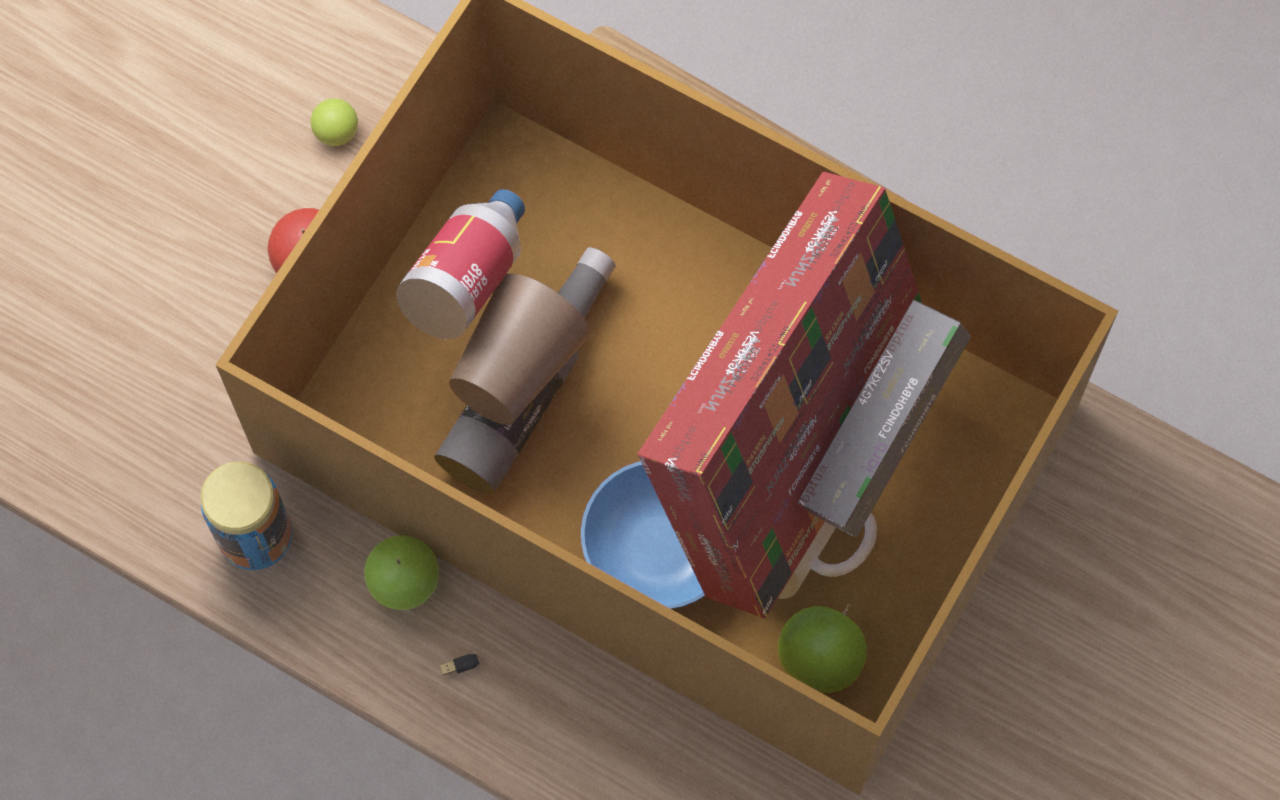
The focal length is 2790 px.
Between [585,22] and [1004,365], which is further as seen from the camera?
[585,22]

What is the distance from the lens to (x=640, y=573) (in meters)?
2.381

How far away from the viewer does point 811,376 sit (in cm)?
219.6

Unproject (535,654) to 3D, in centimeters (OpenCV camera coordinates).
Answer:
(-8.8, 21.5, 236.5)

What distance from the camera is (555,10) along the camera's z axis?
11.096 feet

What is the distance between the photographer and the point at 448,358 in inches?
96.53

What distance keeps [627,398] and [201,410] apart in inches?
14.66

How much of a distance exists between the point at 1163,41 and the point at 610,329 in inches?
46.28

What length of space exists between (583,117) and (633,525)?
1.194 ft

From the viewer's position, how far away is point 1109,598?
237.8 cm

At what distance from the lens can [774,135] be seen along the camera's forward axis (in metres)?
2.283

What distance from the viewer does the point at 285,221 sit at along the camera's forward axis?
7.989ft

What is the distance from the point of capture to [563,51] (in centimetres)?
235.4

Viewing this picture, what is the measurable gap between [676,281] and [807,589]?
304mm

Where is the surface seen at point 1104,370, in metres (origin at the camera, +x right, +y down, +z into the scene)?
(0.536, -0.034, 3.222)

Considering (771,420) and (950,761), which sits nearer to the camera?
(771,420)

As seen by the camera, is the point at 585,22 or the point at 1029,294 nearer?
the point at 1029,294
